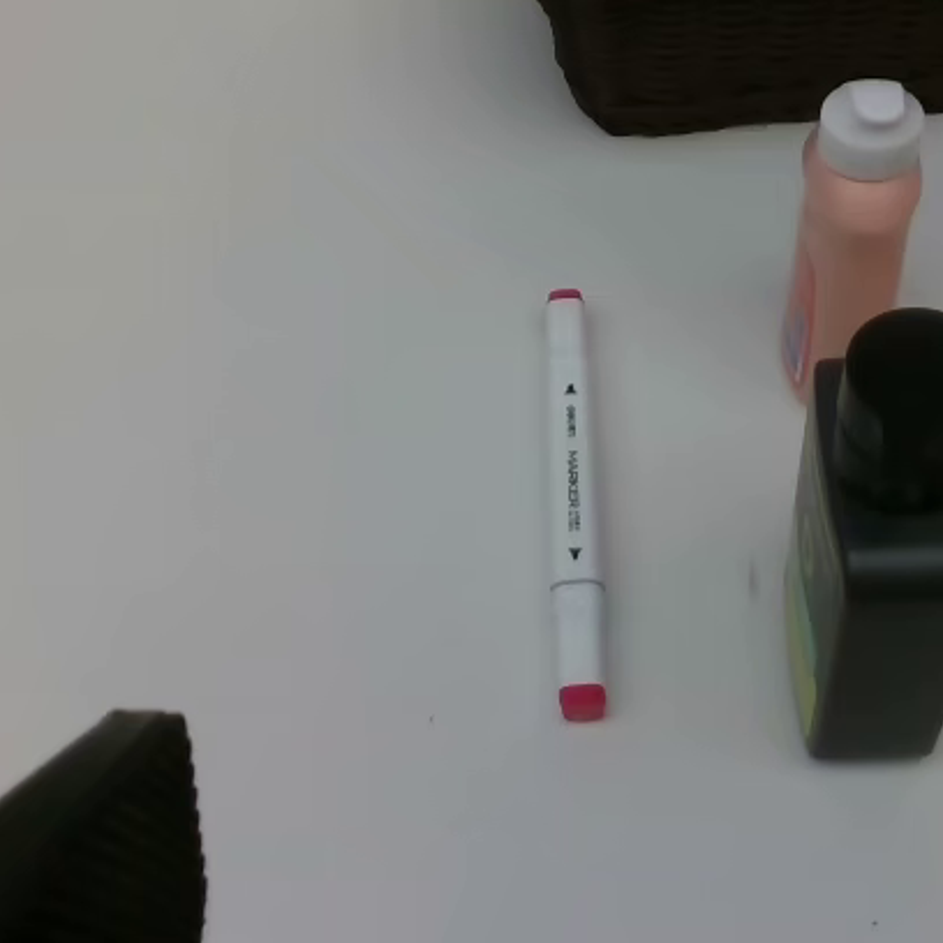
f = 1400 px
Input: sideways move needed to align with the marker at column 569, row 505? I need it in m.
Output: 0.01 meters to the left
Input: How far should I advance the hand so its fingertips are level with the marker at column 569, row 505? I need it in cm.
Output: 27 centimeters
